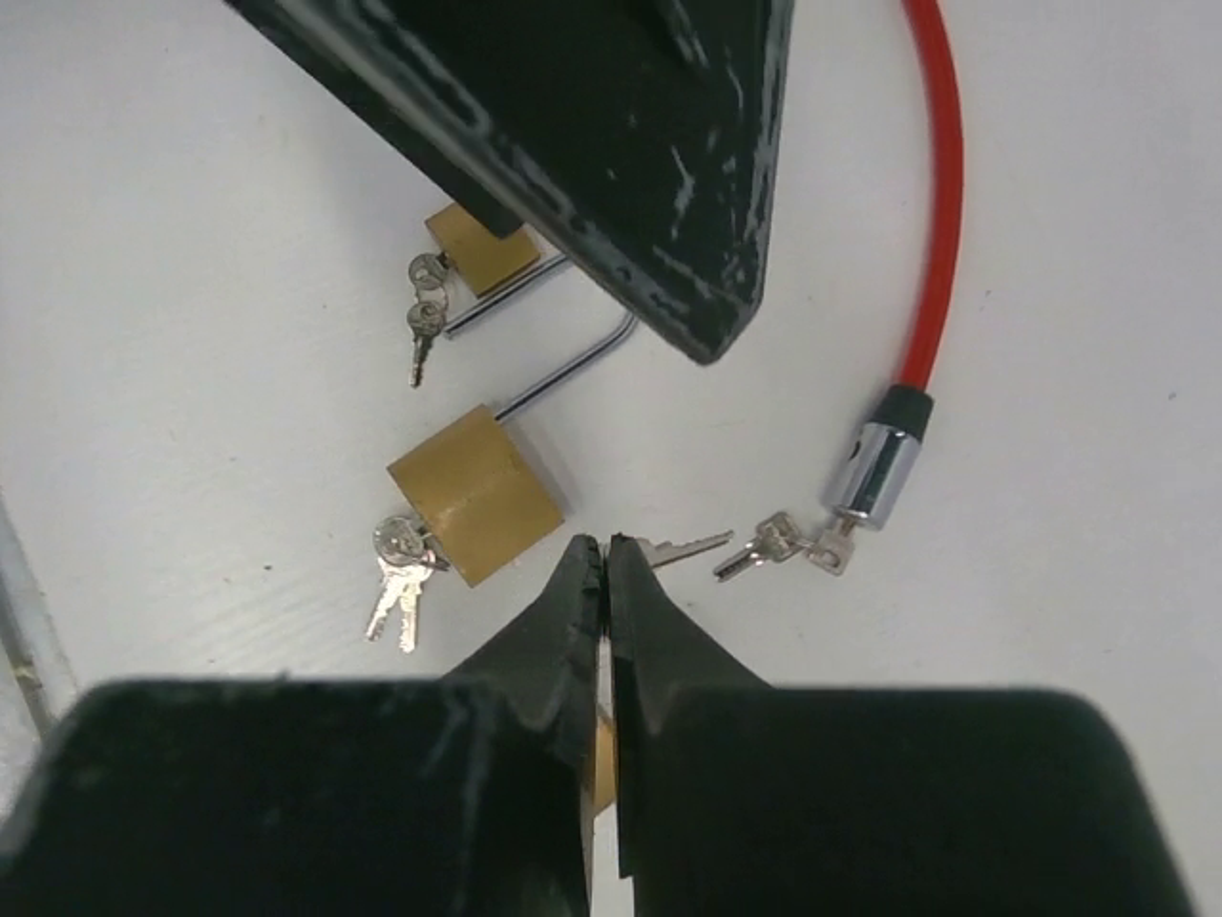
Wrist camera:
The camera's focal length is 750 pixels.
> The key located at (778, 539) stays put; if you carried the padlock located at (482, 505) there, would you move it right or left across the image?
right
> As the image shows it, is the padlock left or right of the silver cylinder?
left
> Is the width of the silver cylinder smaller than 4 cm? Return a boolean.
true
